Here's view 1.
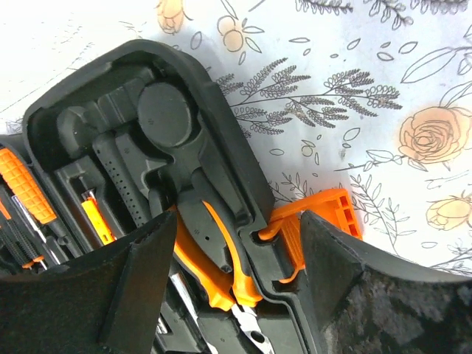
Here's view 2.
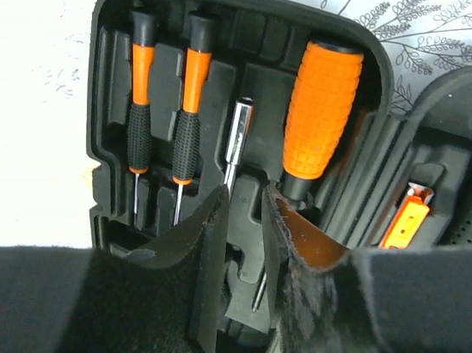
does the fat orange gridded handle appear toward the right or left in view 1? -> left
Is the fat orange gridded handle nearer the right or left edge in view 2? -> right
